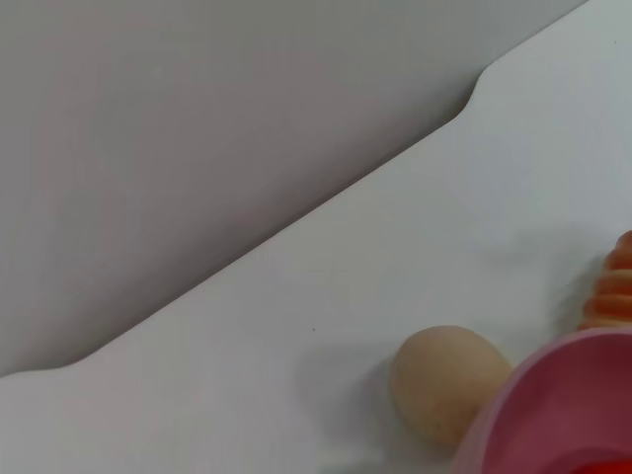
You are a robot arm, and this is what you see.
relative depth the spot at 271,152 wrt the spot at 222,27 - 83 millimeters
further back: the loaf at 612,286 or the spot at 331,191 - the spot at 331,191
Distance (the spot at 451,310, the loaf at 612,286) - 85 millimeters
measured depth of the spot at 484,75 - 468 millimeters
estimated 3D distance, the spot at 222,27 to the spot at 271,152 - 100 millimeters
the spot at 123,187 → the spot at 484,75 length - 289 millimeters
